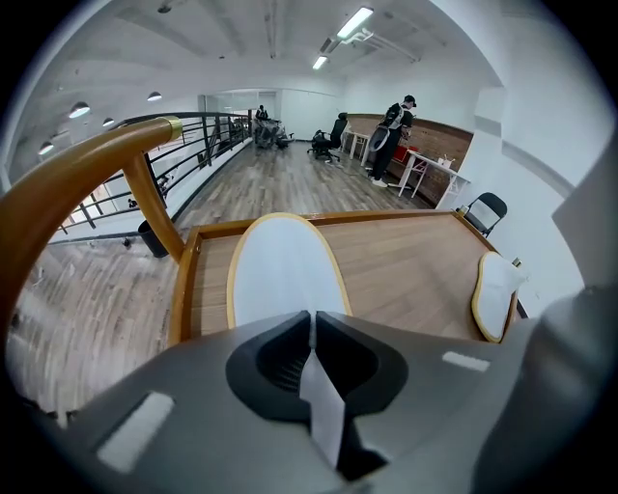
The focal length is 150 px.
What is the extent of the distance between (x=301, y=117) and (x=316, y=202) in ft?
16.68

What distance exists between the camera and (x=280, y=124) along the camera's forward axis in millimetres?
3493

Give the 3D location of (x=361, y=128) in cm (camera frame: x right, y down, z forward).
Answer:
(152.7, -341.5, 361.3)

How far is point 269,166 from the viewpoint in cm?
245.1

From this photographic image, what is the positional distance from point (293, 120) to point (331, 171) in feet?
12.81

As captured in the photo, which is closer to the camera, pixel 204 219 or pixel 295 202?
pixel 204 219

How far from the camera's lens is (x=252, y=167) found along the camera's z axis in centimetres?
235.1

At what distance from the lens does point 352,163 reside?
133.04 inches

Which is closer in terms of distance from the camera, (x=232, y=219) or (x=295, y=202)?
(x=232, y=219)

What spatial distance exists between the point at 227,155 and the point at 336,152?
10.490ft

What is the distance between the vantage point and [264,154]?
10.298 feet

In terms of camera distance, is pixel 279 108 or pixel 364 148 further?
pixel 279 108

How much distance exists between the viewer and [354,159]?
381.4 centimetres

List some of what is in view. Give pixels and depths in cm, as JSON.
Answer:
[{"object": "person", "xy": [395, 135], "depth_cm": 178.0}]

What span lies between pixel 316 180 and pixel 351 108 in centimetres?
409.2

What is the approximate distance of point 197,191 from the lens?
4.999ft

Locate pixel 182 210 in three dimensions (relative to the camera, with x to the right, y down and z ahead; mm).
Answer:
(-1376, -327, 1231)

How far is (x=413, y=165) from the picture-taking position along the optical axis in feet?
6.62
